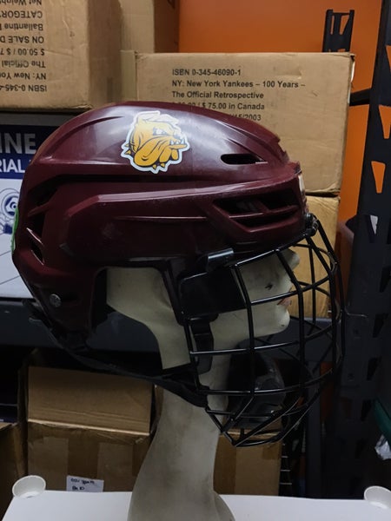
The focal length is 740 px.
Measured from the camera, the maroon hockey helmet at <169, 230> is 634 mm away.
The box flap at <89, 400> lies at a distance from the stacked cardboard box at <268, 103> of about 488 mm.
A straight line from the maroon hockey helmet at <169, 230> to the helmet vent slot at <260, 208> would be 83 mm long.
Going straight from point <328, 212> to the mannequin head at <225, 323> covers 334 mm.
